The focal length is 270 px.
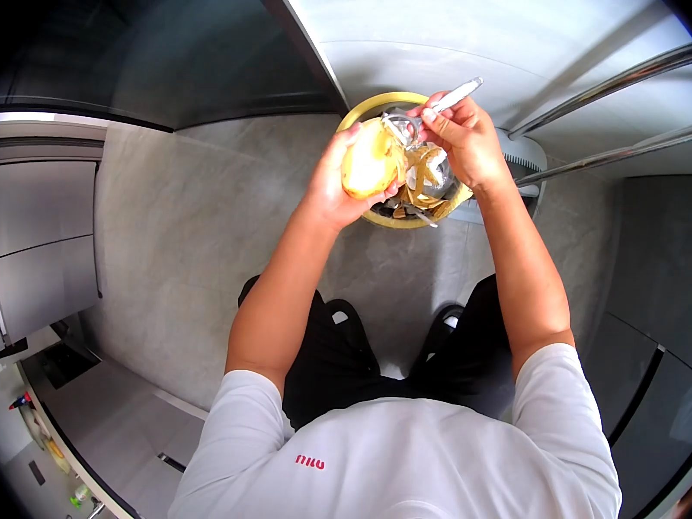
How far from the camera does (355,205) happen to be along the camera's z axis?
13.83 inches

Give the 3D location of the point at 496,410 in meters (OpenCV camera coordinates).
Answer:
(0.216, 0.217, 0.293)

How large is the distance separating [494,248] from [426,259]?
42.7 centimetres

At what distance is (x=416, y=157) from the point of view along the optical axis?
0.43m

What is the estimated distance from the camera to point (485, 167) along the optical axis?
271mm

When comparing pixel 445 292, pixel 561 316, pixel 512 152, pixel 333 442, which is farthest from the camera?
pixel 445 292

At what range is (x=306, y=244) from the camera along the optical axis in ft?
1.11

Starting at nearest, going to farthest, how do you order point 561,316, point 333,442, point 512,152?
1. point 333,442
2. point 561,316
3. point 512,152

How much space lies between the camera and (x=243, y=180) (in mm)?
790

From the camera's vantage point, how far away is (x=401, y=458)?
197 millimetres

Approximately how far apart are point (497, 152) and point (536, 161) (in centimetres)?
43.3

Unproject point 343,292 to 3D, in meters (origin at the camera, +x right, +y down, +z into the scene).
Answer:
(-0.007, 0.099, 0.790)

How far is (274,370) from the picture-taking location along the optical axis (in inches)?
12.91

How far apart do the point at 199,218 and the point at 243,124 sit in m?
0.35

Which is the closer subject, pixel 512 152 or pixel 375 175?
pixel 375 175

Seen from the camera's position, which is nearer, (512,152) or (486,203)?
(486,203)

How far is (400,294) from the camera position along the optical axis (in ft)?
2.50

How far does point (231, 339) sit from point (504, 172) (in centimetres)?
42.2

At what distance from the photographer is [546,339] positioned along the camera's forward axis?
0.26 metres

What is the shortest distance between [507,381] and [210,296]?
952 millimetres

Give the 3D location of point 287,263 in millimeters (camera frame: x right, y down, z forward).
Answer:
(-74, 4, 332)

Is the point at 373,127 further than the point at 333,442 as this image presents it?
Yes

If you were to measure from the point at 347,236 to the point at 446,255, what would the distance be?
0.29 m
